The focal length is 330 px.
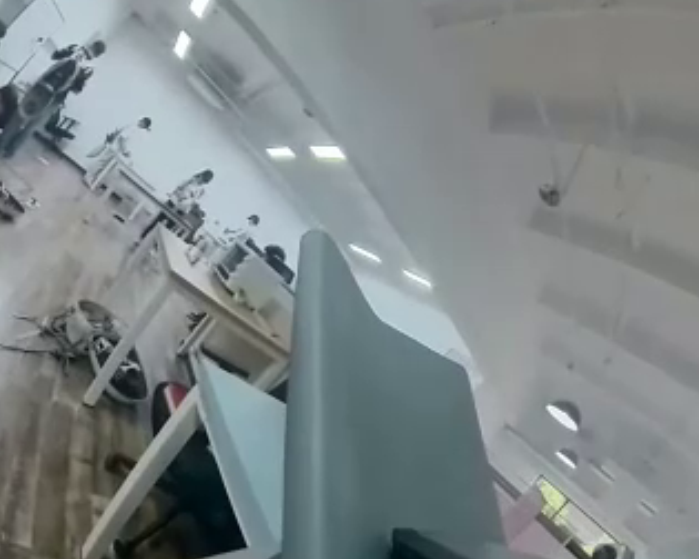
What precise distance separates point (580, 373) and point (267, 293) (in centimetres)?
464.1

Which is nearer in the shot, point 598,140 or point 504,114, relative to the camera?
point 598,140

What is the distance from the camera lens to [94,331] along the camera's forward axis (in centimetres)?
150.8

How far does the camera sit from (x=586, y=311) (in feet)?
12.046

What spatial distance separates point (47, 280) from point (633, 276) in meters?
5.049

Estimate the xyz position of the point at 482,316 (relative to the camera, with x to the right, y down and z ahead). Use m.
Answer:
(1.766, 0.441, 4.267)

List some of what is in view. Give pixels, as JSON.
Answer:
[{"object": "notebook", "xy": [360, 522]}]

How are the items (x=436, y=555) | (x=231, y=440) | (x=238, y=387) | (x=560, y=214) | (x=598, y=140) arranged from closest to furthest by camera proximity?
(x=436, y=555) < (x=231, y=440) < (x=238, y=387) < (x=598, y=140) < (x=560, y=214)

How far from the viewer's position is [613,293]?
3.253m

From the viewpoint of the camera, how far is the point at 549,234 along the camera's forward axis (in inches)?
142.37

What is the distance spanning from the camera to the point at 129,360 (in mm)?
1582

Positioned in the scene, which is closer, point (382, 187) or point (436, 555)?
point (436, 555)

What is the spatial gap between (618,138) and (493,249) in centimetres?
188.0

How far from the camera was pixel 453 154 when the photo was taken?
10.460ft

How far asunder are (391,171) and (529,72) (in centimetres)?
145.1

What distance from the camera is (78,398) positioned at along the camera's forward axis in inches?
46.96

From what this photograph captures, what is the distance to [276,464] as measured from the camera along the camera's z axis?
52.8 centimetres

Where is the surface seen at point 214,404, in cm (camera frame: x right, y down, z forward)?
(-26.5, 23.4, 58.9)
